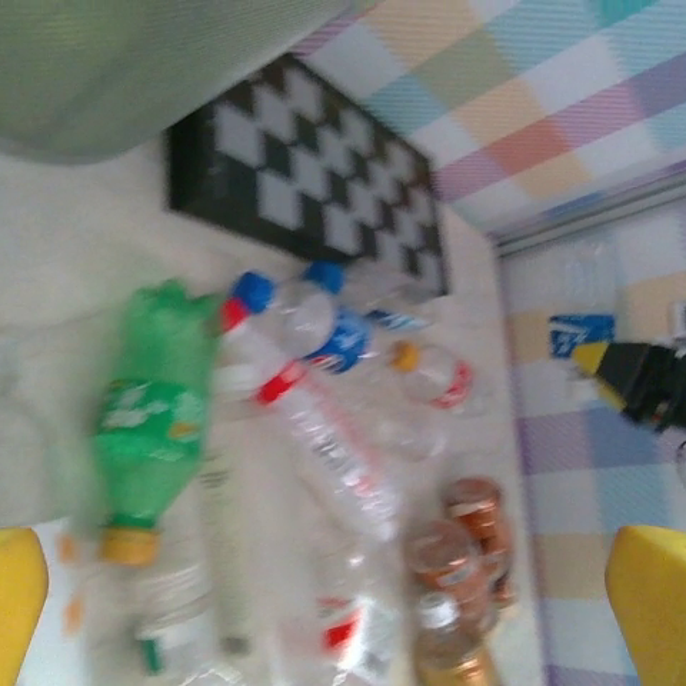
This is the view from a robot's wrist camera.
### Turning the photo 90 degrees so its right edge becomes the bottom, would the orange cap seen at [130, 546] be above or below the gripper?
Above.

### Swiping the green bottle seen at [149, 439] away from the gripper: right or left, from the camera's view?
Left.

